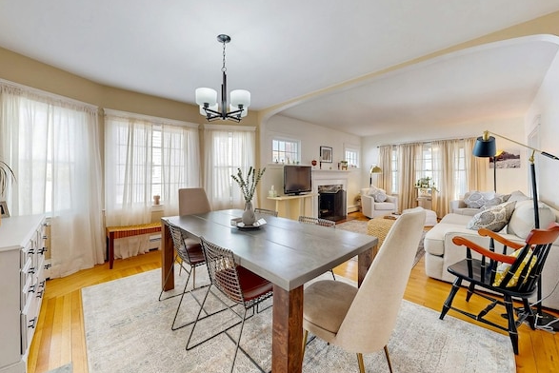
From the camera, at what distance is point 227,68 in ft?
8.95

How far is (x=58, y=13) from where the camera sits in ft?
5.94

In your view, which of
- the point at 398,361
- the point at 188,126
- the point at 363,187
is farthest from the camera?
the point at 363,187

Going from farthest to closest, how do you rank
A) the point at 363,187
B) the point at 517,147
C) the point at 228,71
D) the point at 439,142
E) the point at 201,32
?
the point at 363,187 → the point at 439,142 → the point at 517,147 → the point at 228,71 → the point at 201,32

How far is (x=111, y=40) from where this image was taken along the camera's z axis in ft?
7.06

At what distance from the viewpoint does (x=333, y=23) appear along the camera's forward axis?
74.9 inches

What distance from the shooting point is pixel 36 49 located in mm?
2352

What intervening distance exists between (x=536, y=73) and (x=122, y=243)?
6229mm

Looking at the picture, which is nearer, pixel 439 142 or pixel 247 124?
pixel 247 124

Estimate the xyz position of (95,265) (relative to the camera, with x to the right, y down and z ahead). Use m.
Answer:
(-2.54, 1.08, 3.16)

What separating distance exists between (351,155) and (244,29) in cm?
627

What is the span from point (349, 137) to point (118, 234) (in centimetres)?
657

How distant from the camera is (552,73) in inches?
103

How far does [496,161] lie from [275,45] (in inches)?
241

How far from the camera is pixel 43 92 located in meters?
2.60

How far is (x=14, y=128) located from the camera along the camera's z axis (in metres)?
2.42

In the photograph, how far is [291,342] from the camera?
107 cm

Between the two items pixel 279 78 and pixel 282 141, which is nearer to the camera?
pixel 279 78

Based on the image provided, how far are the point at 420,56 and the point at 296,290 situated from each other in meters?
2.73

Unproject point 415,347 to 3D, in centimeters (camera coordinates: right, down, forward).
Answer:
(98, 115, 162)

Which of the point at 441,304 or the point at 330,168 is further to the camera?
the point at 330,168

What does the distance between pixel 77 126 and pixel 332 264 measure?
11.8ft

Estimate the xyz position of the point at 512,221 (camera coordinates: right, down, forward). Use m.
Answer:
(2.40, 0.35, 2.29)
